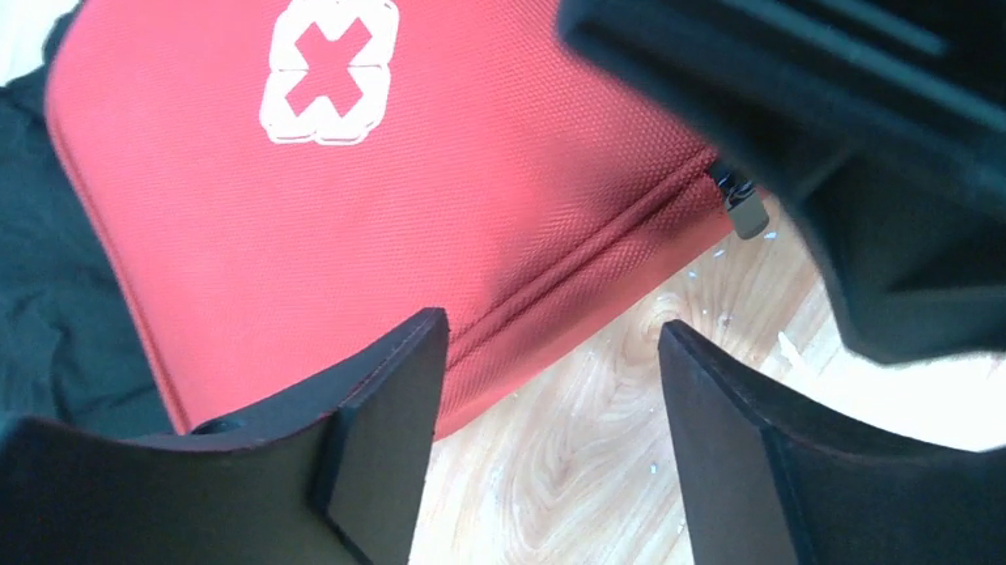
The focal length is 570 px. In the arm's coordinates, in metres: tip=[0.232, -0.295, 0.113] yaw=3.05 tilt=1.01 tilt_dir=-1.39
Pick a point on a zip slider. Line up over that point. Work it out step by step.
Zip slider: at (746, 208)
Spot straight below the gripper: (582, 324)
Gap right in the picture ≈ 0.048 m
Gap up in the picture ≈ 0.034 m
Picture right, in the arm's axes = (cos(yaw), sin(yaw)) = (cos(3.05), sin(3.05)) = (-0.996, 0.091)
Picture up, in the arm's axes = (-sin(yaw), cos(yaw)) = (-0.091, -0.996)
Move = gap right * picture right + gap up * picture up = 0.048 * (-0.996, 0.091) + 0.034 * (-0.091, -0.996) = (-0.051, -0.029) m
New position = tip + move = (0.232, -0.295) + (-0.051, -0.029) = (0.181, -0.324) m
Length of the move = sqrt((-0.051)^2 + (-0.029)^2) = 0.059 m
Lined up before the move (within 0.02 m)? 0.059 >= 0.02, so no
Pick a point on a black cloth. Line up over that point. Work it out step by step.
Black cloth: at (68, 362)
Spot straight below the gripper: (582, 324)
Gap right in the picture ≈ -0.357 m
Gap up in the picture ≈ -0.037 m
Picture right, in the arm's axes = (cos(yaw), sin(yaw)) = (cos(3.05), sin(3.05)) = (-0.996, 0.091)
Picture up, in the arm's axes = (-sin(yaw), cos(yaw)) = (-0.091, -0.996)
Move = gap right * picture right + gap up * picture up = -0.357 * (-0.996, 0.091) + (-0.037) * (-0.091, -0.996) = (0.359, 0.004) m
New position = tip + move = (0.232, -0.295) + (0.359, 0.004) = (0.591, -0.291) m
Length of the move = sqrt(0.359^2 + 0.004^2) = 0.359 m
Lined up before the move (within 0.02 m)? 0.359 >= 0.02, so no
